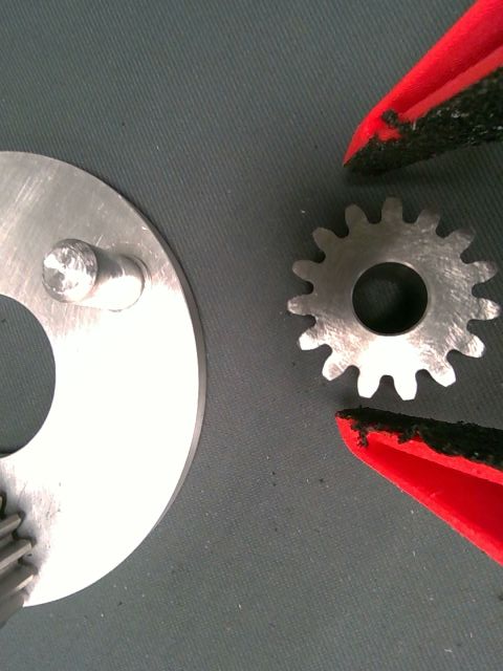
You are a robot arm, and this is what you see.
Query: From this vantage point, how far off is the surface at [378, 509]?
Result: about 10.3 cm
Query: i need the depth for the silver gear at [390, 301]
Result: about 10.4 cm
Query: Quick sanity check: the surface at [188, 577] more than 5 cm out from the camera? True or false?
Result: true
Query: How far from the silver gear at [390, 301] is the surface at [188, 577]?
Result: about 9.4 cm
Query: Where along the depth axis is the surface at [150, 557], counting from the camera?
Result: about 11.6 cm
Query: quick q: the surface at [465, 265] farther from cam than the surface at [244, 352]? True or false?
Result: false
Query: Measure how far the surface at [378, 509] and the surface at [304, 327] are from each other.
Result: about 5.0 cm
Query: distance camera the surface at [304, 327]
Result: about 10.9 cm
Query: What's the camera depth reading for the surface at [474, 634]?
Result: about 9.8 cm
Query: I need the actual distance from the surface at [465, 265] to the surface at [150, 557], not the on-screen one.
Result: about 11.2 cm
